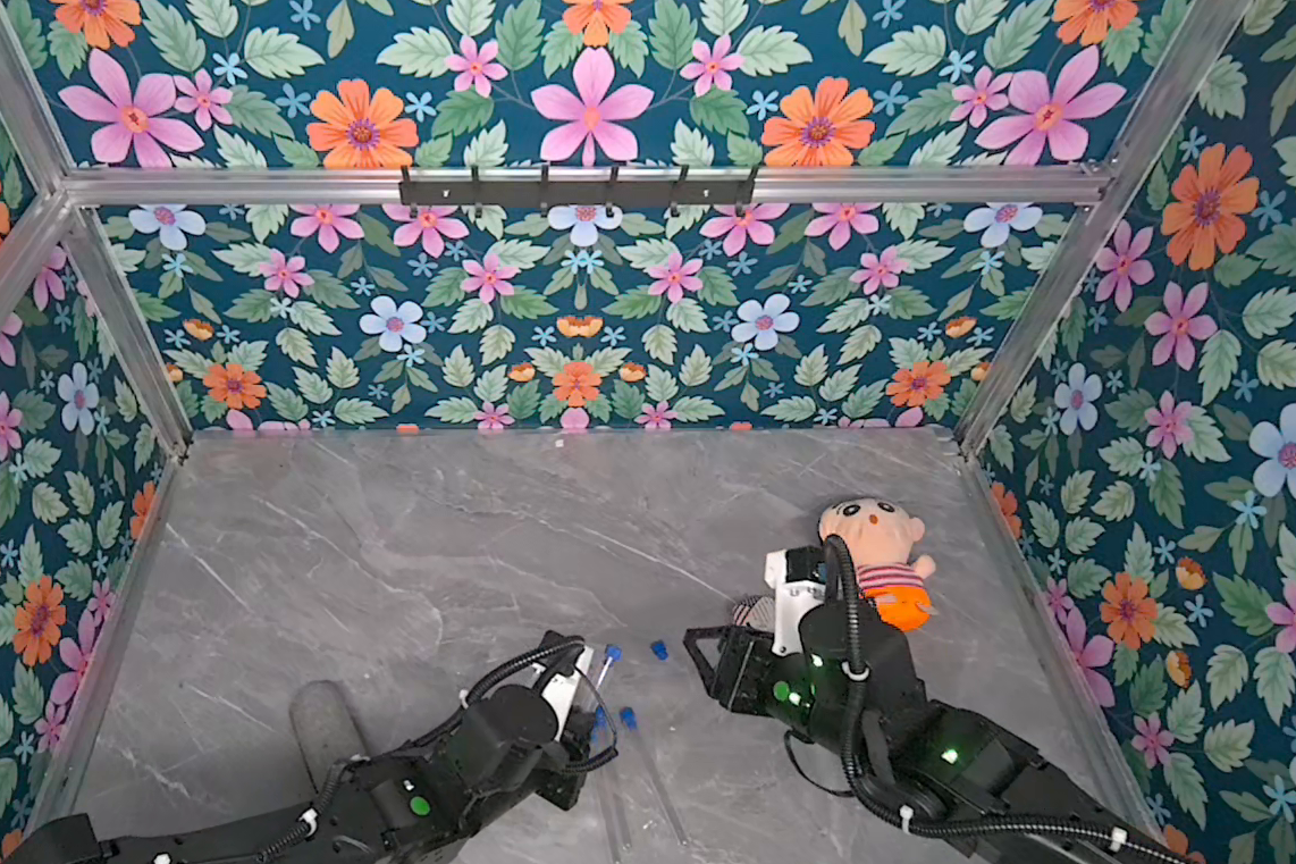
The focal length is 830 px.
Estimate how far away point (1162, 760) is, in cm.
91.2
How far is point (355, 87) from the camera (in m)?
0.879
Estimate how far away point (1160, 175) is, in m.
0.910
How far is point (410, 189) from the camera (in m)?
0.932
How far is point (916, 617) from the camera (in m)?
0.982
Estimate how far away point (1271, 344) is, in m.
0.768
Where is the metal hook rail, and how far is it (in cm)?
(477, 193), 94.2 cm
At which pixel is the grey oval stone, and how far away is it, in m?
(326, 728), 0.910 m
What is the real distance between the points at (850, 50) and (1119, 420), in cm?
52.7
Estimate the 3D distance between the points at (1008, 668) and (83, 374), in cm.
119.0
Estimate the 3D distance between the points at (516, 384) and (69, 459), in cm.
58.7
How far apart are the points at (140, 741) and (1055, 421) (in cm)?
119.3
